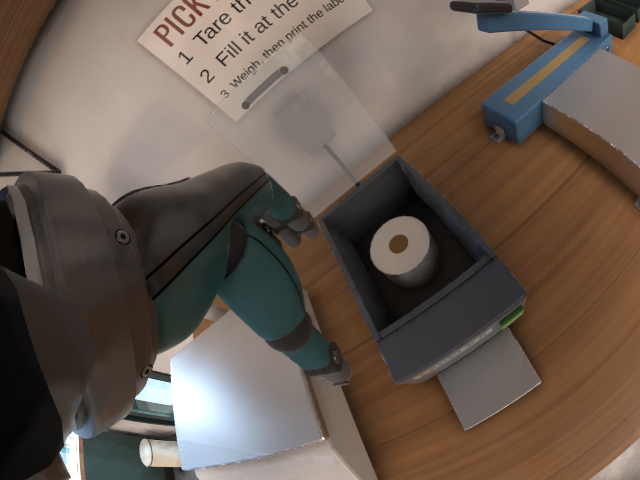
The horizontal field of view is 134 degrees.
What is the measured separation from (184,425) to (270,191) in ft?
1.49

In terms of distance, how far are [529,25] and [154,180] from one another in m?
0.66

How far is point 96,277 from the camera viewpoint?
0.04m

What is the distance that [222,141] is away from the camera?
0.43 metres

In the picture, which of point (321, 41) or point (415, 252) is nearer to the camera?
point (415, 252)

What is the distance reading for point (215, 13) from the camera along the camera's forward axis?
0.28m

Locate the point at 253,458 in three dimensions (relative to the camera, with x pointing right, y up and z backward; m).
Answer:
(-0.081, -0.267, -0.255)

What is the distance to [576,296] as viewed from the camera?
0.698 feet

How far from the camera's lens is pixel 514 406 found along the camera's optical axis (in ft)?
0.68

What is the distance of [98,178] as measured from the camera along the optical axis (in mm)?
381

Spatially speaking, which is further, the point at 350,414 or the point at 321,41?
the point at 321,41

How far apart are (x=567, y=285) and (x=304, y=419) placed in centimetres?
33.5

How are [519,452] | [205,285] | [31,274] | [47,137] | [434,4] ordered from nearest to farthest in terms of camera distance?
[31,274], [205,285], [519,452], [47,137], [434,4]

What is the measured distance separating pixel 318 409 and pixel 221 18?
0.52m

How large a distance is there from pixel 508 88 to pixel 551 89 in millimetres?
76

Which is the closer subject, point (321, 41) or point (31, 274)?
point (31, 274)

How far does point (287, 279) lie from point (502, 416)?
11.87 inches

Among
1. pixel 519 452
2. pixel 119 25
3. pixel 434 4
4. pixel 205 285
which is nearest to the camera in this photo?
pixel 205 285

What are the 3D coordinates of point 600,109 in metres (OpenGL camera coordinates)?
(0.399, 0.186, -0.209)

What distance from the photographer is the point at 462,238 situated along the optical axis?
303mm

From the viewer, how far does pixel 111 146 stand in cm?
35.6

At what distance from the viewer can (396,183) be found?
0.39 meters

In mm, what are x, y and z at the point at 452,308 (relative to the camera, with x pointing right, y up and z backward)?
(123, -64, -229)
